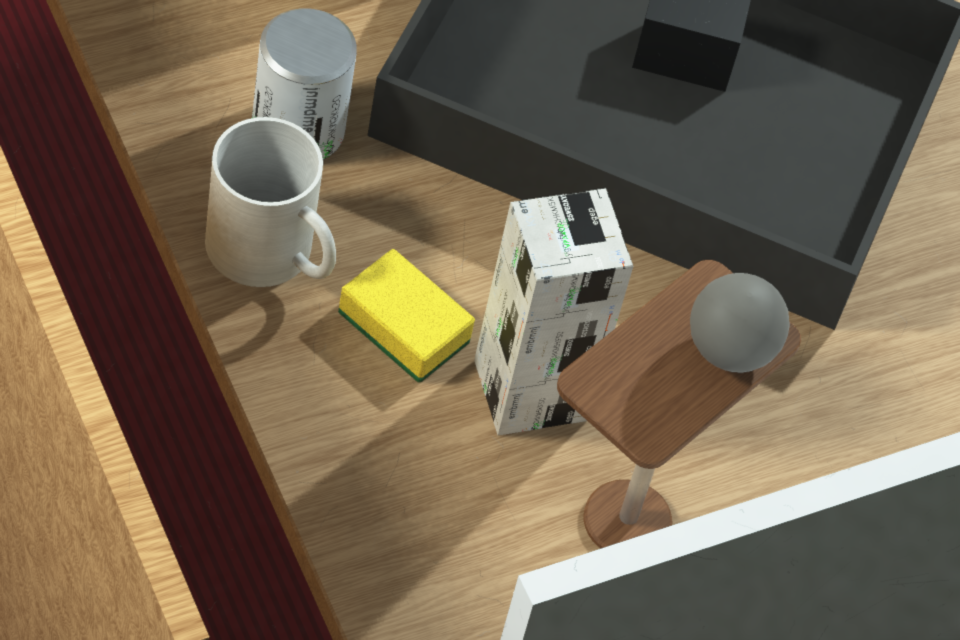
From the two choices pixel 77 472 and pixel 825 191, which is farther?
pixel 825 191

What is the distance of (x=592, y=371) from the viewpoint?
6.660ft

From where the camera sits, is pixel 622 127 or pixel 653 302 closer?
pixel 653 302

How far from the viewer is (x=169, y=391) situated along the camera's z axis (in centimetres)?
319.9

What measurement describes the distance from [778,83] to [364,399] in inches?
18.59

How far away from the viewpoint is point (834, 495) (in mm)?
1766

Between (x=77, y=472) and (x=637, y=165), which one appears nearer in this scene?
(x=77, y=472)

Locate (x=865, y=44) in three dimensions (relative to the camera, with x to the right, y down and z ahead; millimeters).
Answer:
(321, -230, 2512)

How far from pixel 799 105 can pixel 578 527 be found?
1.486ft

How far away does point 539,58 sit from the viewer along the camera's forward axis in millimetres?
2459

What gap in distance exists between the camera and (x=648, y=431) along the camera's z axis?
6.590ft

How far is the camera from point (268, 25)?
90.79 inches

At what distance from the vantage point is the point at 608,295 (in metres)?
2.127

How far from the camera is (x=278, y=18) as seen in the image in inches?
90.90

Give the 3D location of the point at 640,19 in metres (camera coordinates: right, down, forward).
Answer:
(0.133, -0.249, 2.496)

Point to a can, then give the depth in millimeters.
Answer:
(307, 74), 2282 millimeters

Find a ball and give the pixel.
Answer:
[739,322]

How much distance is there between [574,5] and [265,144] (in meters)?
0.346

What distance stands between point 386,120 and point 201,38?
0.176m
